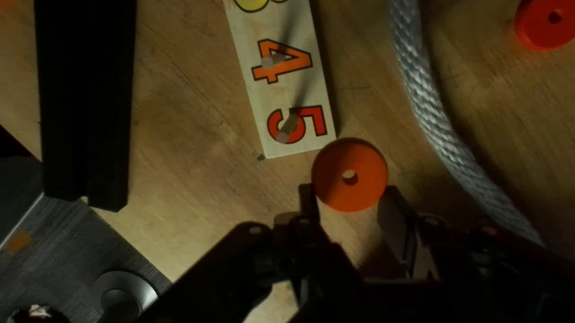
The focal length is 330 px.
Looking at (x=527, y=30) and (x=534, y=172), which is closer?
(x=527, y=30)

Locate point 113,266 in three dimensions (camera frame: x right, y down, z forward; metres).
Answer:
(-0.779, 0.470, 1.482)

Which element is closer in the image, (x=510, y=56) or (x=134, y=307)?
(x=510, y=56)

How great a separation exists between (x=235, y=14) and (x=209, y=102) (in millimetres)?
65

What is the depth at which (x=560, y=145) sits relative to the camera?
8.77 inches

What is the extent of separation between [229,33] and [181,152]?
0.099 meters

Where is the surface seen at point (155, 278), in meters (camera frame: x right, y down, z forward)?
(-0.593, 0.526, 1.480)

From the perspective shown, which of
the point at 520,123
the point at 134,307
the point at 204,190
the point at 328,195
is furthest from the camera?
the point at 134,307

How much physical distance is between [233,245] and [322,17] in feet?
0.553

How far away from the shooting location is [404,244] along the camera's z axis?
0.453 feet

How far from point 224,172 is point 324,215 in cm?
8.8

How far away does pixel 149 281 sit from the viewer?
4.868 feet

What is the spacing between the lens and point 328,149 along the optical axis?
15.6cm

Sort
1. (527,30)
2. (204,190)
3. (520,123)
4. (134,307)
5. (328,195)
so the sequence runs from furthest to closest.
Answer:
(134,307) → (204,190) → (520,123) → (527,30) → (328,195)

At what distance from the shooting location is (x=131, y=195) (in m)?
0.284

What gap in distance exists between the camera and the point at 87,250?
147.3cm

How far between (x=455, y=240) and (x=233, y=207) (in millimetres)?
193

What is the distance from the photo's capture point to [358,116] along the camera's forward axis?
236 millimetres

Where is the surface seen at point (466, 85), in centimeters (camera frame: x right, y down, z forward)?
(11.8, -5.0, 21.8)

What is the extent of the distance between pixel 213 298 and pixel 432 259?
64 mm

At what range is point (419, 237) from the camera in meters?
0.118

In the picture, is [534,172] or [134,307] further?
[134,307]

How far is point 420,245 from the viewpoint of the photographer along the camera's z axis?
116 mm
